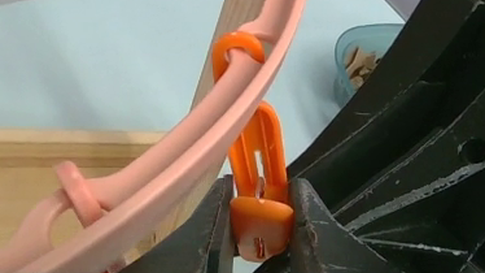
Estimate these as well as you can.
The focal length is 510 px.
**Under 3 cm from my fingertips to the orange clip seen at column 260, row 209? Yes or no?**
yes

